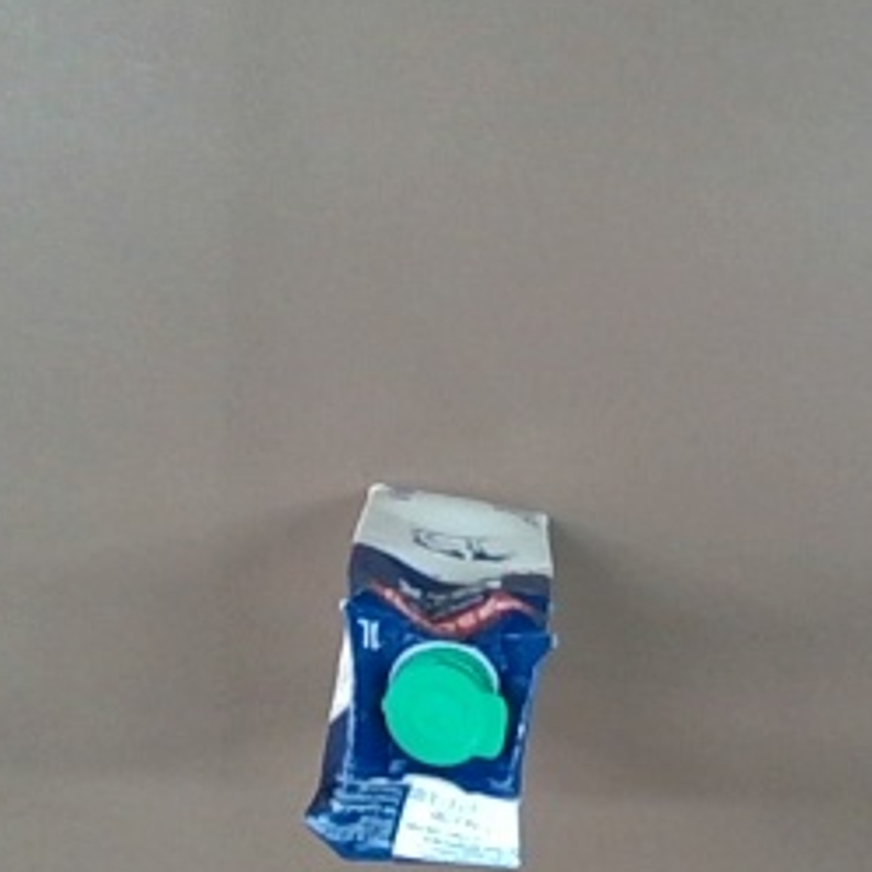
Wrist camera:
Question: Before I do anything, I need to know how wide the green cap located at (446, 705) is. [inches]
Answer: My estimate is 1.4 inches.

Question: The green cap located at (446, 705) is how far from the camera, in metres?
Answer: Roughly 0.378 metres.

